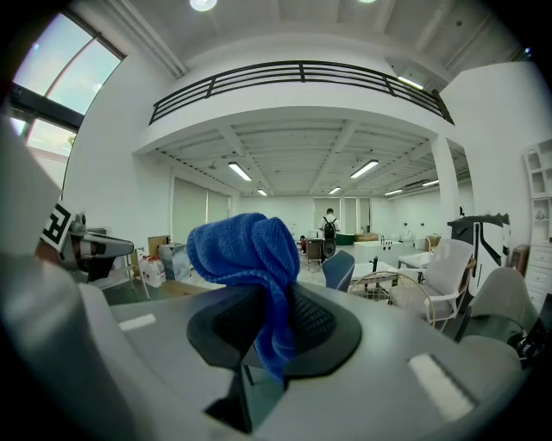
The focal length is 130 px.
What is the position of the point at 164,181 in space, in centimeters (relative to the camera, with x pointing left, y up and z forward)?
(276.8, 88.7, 254.2)

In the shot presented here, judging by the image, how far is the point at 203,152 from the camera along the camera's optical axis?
2593mm

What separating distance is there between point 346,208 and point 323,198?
1.150m

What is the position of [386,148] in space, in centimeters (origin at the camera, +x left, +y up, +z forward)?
(-240.4, 151.9, 216.9)

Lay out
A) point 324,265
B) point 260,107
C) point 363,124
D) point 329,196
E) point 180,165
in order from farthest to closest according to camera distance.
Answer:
point 329,196 > point 180,165 > point 363,124 > point 260,107 > point 324,265

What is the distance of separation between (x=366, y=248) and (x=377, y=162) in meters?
2.342

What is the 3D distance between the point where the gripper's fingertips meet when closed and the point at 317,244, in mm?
4028

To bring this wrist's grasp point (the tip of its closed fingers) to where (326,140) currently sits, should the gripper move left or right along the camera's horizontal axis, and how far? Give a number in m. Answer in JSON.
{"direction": "right", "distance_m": 0.970}

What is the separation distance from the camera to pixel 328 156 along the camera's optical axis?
281.3 cm

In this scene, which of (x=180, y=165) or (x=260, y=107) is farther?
(x=180, y=165)

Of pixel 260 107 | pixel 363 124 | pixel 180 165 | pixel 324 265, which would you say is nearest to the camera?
pixel 324 265

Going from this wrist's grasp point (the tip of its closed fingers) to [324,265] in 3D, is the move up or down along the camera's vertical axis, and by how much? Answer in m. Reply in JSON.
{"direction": "down", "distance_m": 0.387}

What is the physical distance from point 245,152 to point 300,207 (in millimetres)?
3589

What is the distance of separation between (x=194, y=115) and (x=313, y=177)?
390.1 cm

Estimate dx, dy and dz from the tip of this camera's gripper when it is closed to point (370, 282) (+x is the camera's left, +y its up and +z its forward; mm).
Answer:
(-1005, -652, 1034)

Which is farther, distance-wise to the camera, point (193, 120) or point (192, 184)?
point (192, 184)

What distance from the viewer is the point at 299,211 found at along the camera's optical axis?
5.611 metres

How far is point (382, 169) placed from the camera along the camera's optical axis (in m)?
3.220

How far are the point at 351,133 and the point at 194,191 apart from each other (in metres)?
4.440

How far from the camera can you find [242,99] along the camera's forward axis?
1292 millimetres

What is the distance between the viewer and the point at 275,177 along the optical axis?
4503mm

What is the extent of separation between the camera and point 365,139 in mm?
2030

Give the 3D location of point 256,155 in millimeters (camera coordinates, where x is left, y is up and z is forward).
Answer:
(489, 1457, 2869)

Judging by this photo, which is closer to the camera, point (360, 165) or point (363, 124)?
point (363, 124)

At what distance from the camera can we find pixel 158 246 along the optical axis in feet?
7.657

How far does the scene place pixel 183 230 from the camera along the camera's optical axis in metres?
3.363

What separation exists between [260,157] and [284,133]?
1042mm
